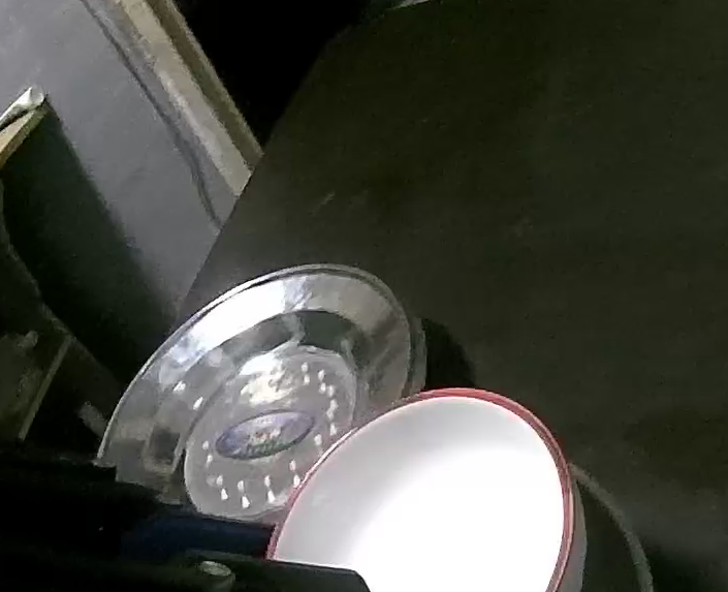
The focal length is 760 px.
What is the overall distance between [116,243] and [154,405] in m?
1.043

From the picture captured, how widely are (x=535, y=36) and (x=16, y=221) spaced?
101.9cm

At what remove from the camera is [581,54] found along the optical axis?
1.627ft

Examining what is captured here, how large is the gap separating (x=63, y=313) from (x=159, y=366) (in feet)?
3.619

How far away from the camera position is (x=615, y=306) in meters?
0.313

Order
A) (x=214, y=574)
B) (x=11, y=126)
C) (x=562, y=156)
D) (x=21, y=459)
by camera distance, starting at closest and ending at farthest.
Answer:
1. (x=214, y=574)
2. (x=21, y=459)
3. (x=562, y=156)
4. (x=11, y=126)

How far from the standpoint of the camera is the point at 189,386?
14.38 inches

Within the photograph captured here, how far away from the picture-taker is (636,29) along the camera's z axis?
19.58 inches

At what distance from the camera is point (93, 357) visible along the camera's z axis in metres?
1.408

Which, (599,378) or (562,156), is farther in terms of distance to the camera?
(562,156)

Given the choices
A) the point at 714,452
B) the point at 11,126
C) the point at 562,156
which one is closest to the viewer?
the point at 714,452

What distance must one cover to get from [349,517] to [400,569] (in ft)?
0.065

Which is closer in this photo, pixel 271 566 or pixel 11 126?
pixel 271 566

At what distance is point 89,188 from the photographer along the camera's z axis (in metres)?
1.247

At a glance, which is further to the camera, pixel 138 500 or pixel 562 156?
pixel 562 156

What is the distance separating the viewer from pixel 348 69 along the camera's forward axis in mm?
636

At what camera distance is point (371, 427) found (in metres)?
0.191

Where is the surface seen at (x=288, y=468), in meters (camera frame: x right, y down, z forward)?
(-0.032, 0.071, 0.312)

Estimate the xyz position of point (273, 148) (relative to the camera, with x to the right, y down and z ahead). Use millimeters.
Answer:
(-71, -114, 580)

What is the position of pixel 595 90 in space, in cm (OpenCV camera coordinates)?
(13.8, -13.3, 45.3)

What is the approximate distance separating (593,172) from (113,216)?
105.5 cm

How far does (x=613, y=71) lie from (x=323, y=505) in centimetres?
37.8

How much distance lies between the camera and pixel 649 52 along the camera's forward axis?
0.466 meters
